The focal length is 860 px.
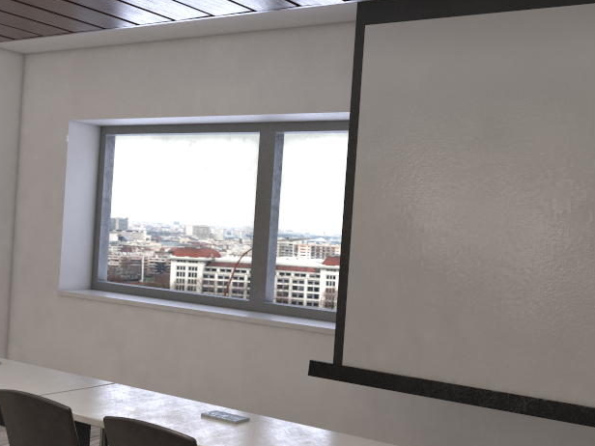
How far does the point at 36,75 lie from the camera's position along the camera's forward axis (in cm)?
724

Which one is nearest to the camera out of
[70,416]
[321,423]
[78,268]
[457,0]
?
[70,416]

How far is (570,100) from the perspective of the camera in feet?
14.1

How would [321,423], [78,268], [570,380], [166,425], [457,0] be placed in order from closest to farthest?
[166,425], [570,380], [457,0], [321,423], [78,268]

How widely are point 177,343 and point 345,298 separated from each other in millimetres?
1903

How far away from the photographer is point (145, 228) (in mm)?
7086

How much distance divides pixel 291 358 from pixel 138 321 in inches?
55.0

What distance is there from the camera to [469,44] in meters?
4.57

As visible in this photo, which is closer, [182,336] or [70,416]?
[70,416]

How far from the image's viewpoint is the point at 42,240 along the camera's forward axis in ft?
23.4

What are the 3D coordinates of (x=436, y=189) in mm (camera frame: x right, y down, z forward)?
(731, -175, 4634)

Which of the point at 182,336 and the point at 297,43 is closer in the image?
the point at 297,43

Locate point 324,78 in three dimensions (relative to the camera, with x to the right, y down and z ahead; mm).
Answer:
(172, -958, 5754)

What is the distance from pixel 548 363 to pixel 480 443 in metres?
1.02

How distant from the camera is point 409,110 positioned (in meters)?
4.74

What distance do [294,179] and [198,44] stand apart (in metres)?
1.22

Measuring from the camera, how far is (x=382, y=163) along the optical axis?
15.8 feet

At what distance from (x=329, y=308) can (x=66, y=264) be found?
7.77 ft

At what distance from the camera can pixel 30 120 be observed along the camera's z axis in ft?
23.8

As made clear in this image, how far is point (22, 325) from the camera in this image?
23.7ft

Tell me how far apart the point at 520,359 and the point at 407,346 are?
605 millimetres

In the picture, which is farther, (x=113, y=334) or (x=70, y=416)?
(x=113, y=334)

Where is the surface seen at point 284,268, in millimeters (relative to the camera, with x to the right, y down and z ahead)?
(-99, 341, 6357)
